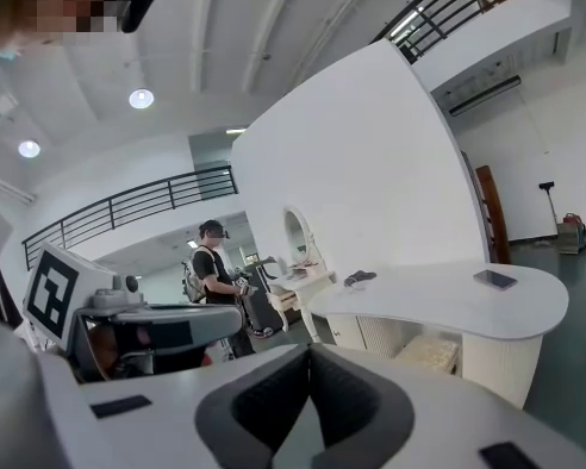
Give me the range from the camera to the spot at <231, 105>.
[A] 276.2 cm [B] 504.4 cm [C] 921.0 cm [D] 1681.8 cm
[B] 504.4 cm
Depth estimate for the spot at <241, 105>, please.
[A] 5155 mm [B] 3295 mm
[A] 5155 mm
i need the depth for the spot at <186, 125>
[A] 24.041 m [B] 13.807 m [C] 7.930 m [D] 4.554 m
[D] 4.554 m
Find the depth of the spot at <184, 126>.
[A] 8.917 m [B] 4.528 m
[B] 4.528 m
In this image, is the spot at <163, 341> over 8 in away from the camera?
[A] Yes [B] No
[B] No
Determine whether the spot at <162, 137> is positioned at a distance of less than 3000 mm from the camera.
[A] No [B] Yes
[A] No
